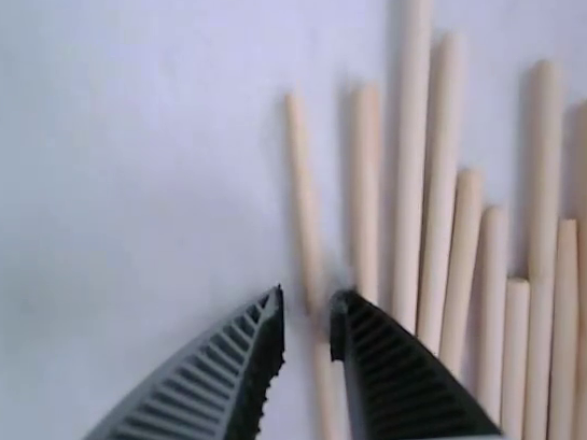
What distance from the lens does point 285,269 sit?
0.122 meters

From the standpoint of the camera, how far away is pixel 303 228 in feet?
0.388

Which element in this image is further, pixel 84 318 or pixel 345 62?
pixel 84 318

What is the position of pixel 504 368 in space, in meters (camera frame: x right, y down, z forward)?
(0.054, 0.038, 0.122)

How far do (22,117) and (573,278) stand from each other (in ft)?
0.449

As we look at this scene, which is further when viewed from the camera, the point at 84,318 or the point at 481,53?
the point at 84,318

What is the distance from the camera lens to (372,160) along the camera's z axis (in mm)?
113

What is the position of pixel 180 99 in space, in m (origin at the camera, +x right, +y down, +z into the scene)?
(-0.026, -0.028, 0.114)

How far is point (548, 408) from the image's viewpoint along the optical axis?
0.124m

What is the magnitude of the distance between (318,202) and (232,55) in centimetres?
3.9

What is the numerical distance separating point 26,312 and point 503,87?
0.130 meters

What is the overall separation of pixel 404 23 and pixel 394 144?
0.026 metres

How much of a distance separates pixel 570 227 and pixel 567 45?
0.041m

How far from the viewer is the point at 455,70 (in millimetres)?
107

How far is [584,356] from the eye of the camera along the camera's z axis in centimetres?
11.8

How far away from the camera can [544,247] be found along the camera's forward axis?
0.371 feet

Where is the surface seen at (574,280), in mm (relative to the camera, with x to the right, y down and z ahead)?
(67, 14, 114)

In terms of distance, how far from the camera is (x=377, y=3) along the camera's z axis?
10.5cm

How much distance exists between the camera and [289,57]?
110mm

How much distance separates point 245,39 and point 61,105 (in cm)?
4.6
